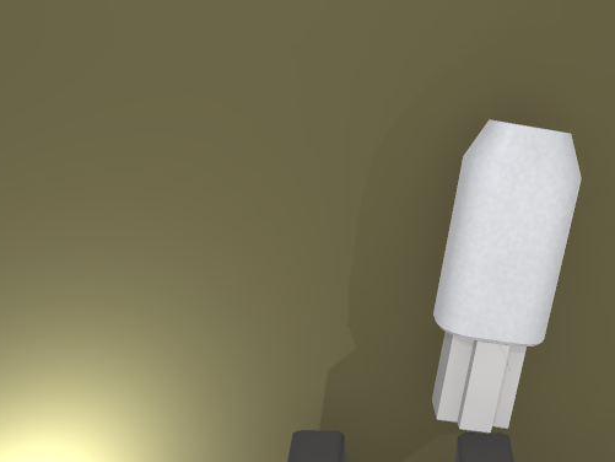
the point at (519, 111) z-depth: 0.100 meters
the plug at (501, 267) z-depth: 0.092 meters
the point at (354, 55) distance to camera: 0.100 meters
the point at (530, 170) distance to camera: 0.089 meters
the point at (350, 184) camera distance: 0.104 meters
